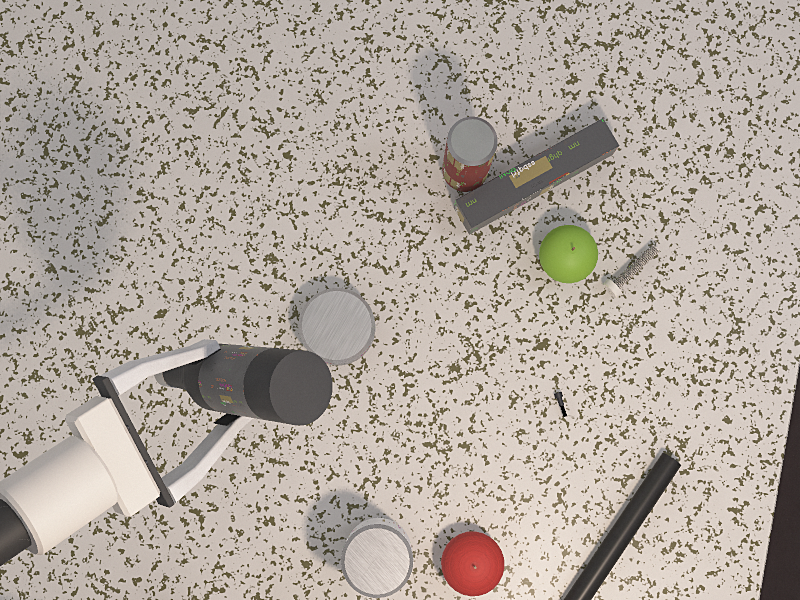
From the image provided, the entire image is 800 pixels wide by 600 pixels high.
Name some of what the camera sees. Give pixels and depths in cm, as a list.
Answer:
- can (337, 326): 128.2 cm

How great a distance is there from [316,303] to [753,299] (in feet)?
1.63

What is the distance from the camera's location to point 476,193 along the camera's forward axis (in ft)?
4.24

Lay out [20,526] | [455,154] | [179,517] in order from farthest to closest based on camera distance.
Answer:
[179,517] > [455,154] > [20,526]

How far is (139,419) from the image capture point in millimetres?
1303

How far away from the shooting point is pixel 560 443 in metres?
1.30

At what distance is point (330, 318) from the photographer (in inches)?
50.52

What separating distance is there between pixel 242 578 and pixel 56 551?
0.21 m

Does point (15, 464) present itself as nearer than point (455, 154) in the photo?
No

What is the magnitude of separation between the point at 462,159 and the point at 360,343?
0.770 feet

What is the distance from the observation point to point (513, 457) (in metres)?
1.30

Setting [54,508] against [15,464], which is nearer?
[54,508]

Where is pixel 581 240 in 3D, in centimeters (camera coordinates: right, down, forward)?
(19.9, -6.5, 127.2)

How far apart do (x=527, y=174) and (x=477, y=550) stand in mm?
416

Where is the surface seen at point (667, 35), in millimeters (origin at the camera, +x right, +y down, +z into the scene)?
(314, -311, 1361)

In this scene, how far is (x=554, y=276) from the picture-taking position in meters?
1.29

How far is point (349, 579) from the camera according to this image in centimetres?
117.6

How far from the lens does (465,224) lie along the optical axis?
4.319 ft
